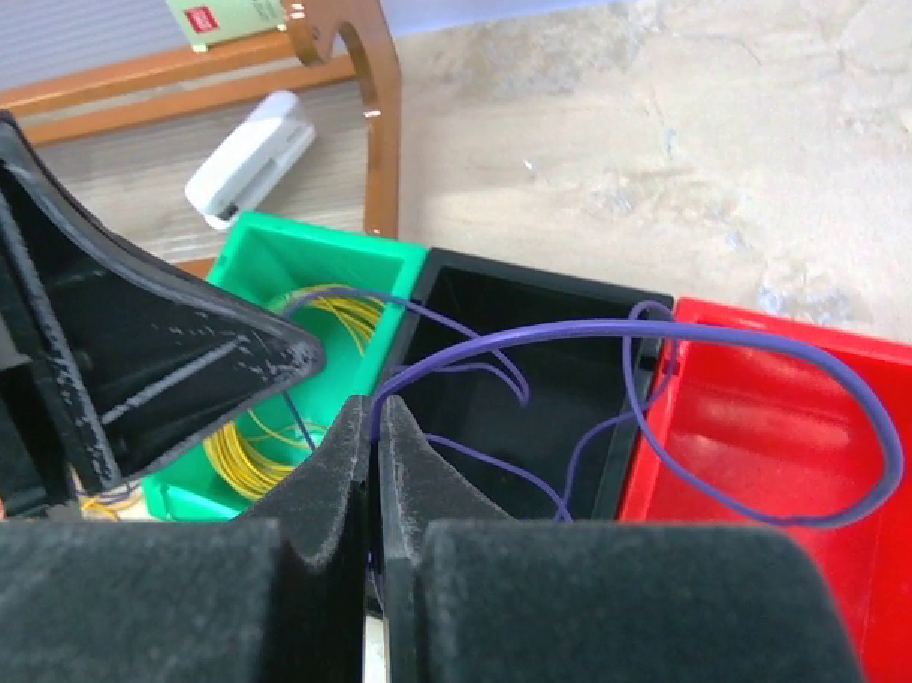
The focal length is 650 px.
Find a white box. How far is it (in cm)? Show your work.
Pixel: (226, 2)
Opposite edges: (172, 11), (281, 11)
Size in the image = 281 − 172 = 109 px
Real size ≈ 5.3 cm
Distance from the camera = focal length × real size / size in the image = 650 × 5.3 / 109 = 31.6 cm
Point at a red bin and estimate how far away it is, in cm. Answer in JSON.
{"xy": [758, 420], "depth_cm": 33.0}
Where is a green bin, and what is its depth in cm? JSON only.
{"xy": [283, 254], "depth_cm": 39.6}
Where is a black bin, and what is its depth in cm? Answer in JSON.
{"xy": [498, 296], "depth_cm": 33.4}
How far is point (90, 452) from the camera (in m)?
0.176
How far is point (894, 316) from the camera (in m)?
0.334
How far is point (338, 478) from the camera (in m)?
0.092
